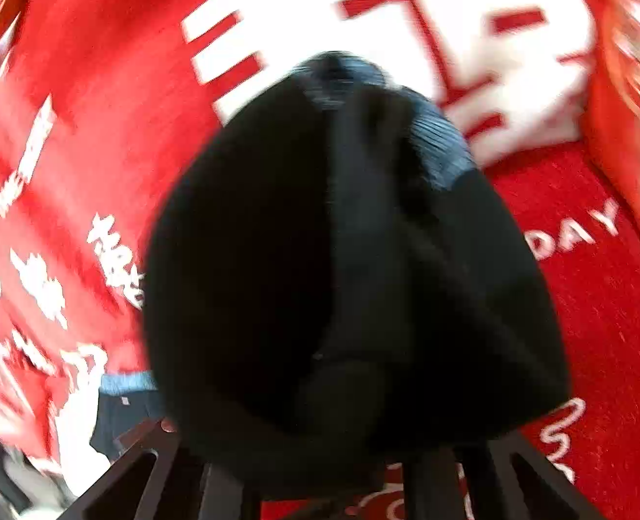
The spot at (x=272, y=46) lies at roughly 19.1 cm from the camera.
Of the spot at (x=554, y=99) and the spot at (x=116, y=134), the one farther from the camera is the spot at (x=116, y=134).
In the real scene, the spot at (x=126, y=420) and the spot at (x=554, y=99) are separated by 73.7 cm, point to point.
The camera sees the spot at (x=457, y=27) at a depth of 16.2 cm.
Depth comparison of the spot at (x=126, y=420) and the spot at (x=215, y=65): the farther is the spot at (x=126, y=420).
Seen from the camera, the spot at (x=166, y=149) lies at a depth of 25.5 cm.
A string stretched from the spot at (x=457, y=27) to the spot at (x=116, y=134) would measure 34.4 cm.
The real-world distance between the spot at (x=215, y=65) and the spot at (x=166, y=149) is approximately 9.8 cm.
